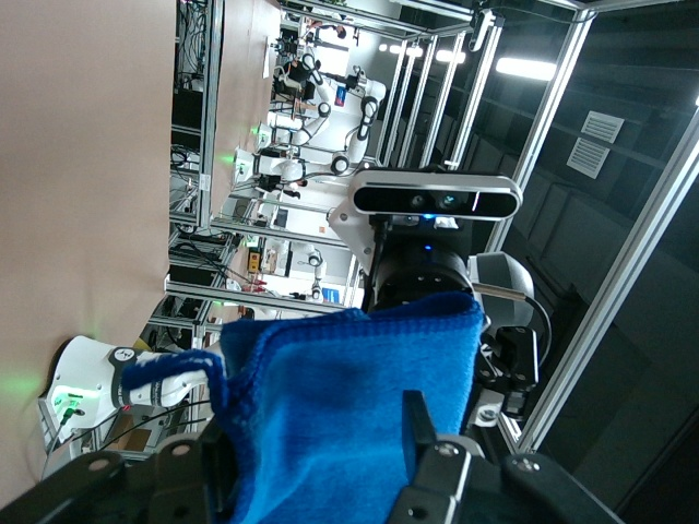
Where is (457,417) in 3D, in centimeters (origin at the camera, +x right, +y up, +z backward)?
(4.1, -6.0, -16.8)

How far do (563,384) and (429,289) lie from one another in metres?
0.985

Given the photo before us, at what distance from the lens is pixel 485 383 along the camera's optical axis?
26.3 centimetres

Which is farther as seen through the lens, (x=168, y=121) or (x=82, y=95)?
(x=168, y=121)

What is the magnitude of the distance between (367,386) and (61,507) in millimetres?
93

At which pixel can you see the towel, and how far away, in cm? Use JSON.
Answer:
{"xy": [350, 415], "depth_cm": 15.5}

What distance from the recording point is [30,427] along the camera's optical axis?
76.5cm

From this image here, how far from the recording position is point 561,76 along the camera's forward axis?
4.335 feet

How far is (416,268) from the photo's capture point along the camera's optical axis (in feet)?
0.786

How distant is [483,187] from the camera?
230 millimetres

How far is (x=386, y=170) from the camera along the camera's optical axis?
0.240 meters

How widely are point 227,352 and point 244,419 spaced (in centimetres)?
2.7

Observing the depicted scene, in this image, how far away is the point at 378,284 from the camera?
25.1 centimetres

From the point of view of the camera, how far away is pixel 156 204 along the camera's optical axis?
4.197 ft

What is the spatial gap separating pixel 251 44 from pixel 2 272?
239.4 centimetres

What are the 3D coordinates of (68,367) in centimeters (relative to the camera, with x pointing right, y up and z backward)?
(-55.9, -19.8, -82.3)

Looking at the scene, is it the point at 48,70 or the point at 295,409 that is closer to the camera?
the point at 295,409
